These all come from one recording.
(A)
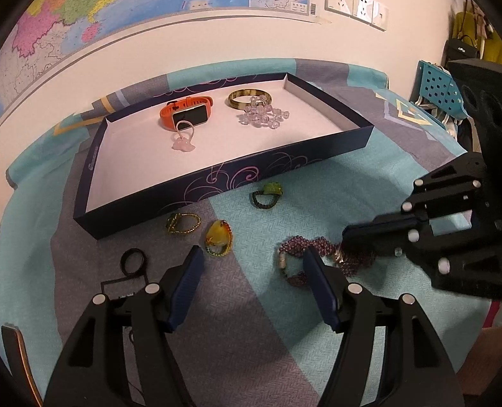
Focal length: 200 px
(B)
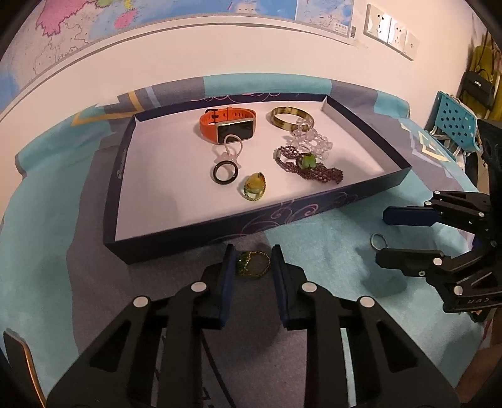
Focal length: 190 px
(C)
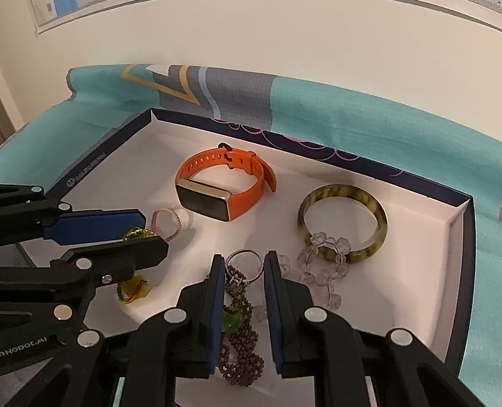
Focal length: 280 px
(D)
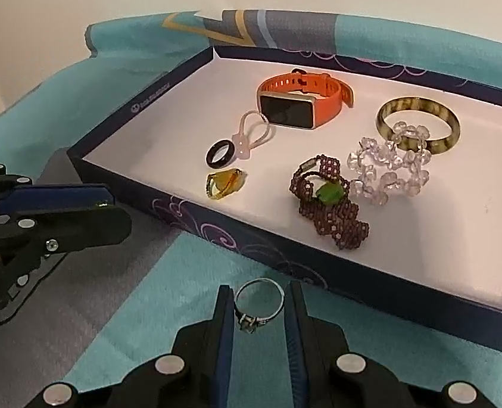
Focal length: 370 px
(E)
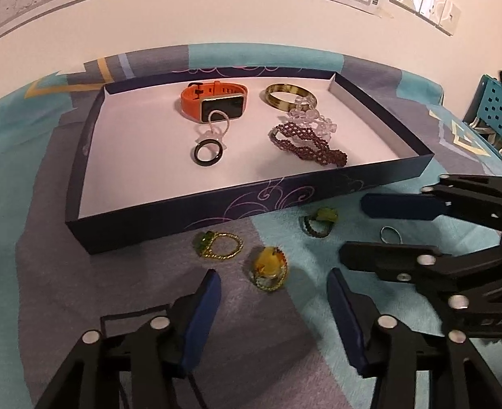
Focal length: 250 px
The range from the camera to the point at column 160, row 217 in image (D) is 21.6 cm.
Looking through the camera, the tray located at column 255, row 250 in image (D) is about 17.8 cm away.
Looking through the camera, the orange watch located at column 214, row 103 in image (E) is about 20.6 cm away.
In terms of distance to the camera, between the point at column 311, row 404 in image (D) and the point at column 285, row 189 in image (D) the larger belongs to the point at column 285, row 189 in image (D).
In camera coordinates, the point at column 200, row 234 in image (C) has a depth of 19.1 cm.
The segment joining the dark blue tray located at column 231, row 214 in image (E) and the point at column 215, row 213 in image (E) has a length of 1.1 cm.
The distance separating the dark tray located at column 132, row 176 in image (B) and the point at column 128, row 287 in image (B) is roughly 11.0 cm.
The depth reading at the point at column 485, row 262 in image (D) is 15.9 cm.
